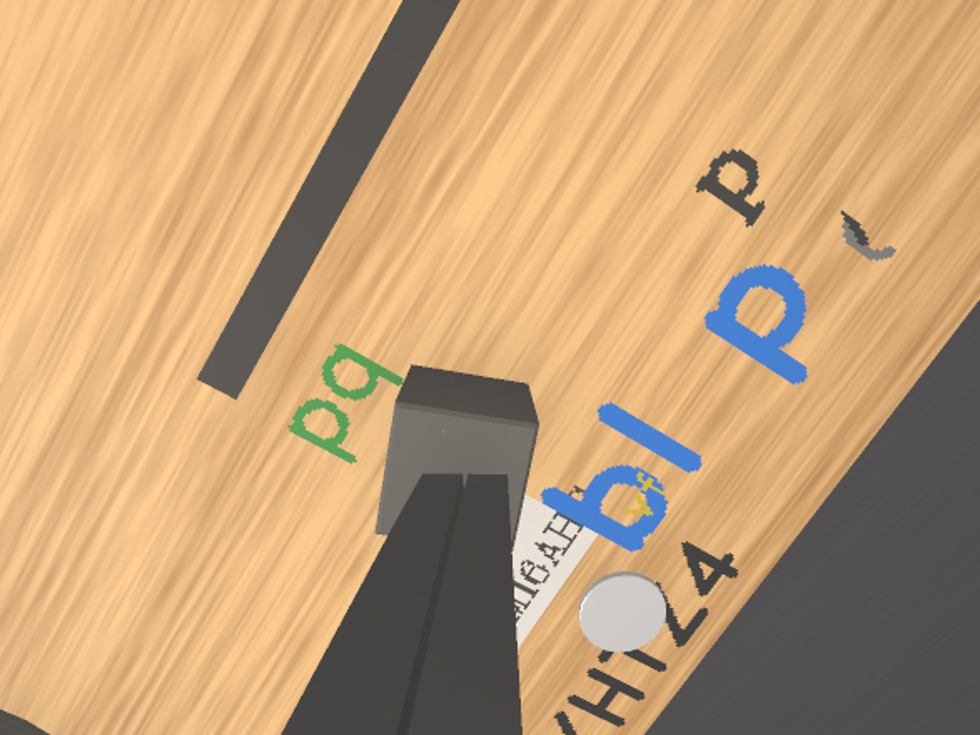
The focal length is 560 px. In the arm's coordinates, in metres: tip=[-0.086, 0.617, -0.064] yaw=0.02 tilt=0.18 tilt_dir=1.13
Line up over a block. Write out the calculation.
Block: at (458, 436)
Spot straight below the gripper: (467, 476)
Offset right in the picture: about -0.001 m
Offset up in the picture: about 0.008 m
Picture right, in the arm's axes = (cos(yaw), sin(yaw)) = (cos(0.02), sin(0.02)) = (1.000, 0.020)
Picture up, in the arm's axes = (-sin(yaw), cos(yaw)) = (-0.020, 1.000)
Move = offset right * picture right + offset up * picture up = -0.001 * (1.000, 0.020) + 0.008 * (-0.020, 1.000) = (-0.001, 0.008) m
Goal = tip + move = (-0.086, 0.617) + (-0.001, 0.008) = (-0.087, 0.625) m
Length of the move = sqrt((-0.001)^2 + 0.008^2) = 0.008 m
Lined up before the move (within 0.02 m)? 0.008 < 0.02, so yes
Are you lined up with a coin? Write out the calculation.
Coin: at (621, 612)
Spot straight below the gripper: (467, 476)
Offset right in the picture: about 0.036 m
Offset up in the picture: about -0.049 m
Picture right, in the arm's axes = (cos(yaw), sin(yaw)) = (cos(0.02), sin(0.02)) = (1.000, 0.020)
Picture up, in the arm's axes = (-sin(yaw), cos(yaw)) = (-0.020, 1.000)
Move = offset right * picture right + offset up * picture up = 0.036 * (1.000, 0.020) + (-0.049) * (-0.020, 1.000) = (0.037, -0.048) m
Goal = tip + move = (-0.086, 0.617) + (0.037, -0.048) = (-0.049, 0.569) m
Length of the move = sqrt(0.037^2 + (-0.048)^2) = 0.061 m
Lined up (within 0.02 m)? 0.061 >= 0.02, so no
